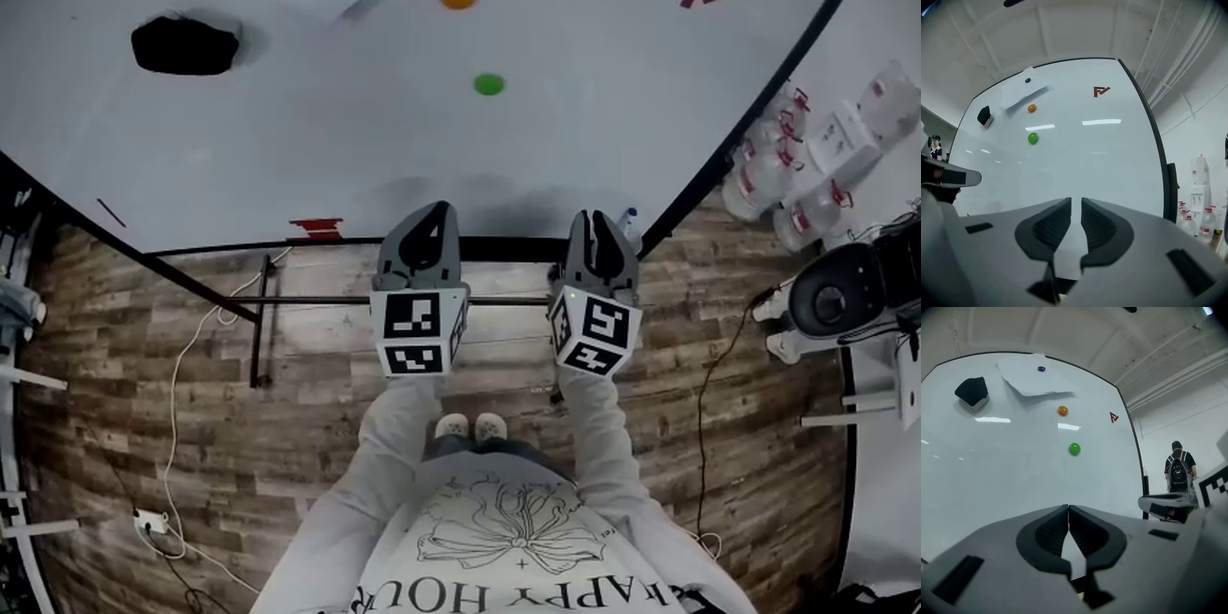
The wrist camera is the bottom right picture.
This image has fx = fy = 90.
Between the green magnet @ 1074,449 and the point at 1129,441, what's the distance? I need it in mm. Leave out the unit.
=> 292
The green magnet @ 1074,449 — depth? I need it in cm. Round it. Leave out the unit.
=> 22
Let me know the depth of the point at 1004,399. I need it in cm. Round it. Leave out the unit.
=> 18
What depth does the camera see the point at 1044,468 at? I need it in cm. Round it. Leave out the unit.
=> 19
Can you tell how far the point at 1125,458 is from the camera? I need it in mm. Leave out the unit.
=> 327
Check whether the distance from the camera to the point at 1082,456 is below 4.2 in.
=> no
